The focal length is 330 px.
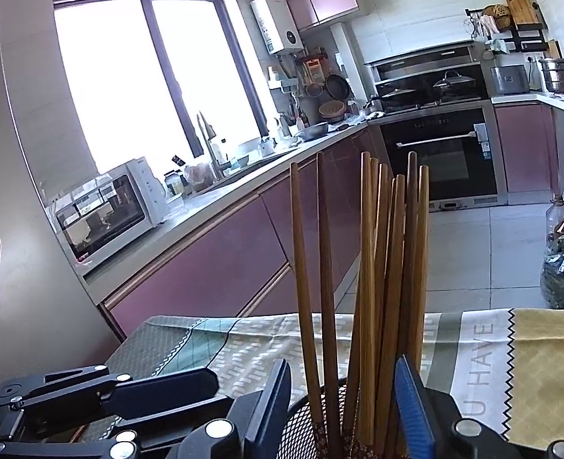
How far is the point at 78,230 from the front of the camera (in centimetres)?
88.5

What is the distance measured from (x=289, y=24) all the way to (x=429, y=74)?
3.886ft

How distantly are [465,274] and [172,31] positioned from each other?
91.61 inches

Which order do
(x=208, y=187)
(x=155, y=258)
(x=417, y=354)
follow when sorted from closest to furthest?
(x=417, y=354) < (x=155, y=258) < (x=208, y=187)

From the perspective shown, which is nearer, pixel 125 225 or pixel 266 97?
pixel 125 225

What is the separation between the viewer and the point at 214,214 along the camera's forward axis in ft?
3.51

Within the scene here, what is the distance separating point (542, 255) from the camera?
1.33 metres

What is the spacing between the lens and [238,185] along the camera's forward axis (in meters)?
1.19

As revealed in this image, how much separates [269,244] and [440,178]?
154.2cm

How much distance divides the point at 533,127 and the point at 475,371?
7.207 feet

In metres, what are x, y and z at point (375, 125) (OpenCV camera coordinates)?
(0.637, -0.763, 2.241)

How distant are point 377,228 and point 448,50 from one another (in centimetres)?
270.3

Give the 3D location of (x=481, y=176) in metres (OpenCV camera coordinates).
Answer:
(1.363, -0.426, 1.993)

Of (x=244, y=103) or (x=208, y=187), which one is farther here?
(x=244, y=103)

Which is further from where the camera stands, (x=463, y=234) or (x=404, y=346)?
(x=463, y=234)

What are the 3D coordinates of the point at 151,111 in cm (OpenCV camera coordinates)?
(-74.8, -67.9, 168.7)

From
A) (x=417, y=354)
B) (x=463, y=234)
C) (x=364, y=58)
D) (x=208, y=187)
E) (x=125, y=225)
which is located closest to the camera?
(x=417, y=354)

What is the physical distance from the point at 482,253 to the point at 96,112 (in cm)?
217.0

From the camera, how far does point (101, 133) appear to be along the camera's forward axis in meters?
1.43

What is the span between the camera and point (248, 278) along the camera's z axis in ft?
3.76

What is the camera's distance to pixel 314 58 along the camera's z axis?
2.62m

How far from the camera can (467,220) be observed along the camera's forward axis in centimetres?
199.0

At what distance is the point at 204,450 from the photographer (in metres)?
0.06
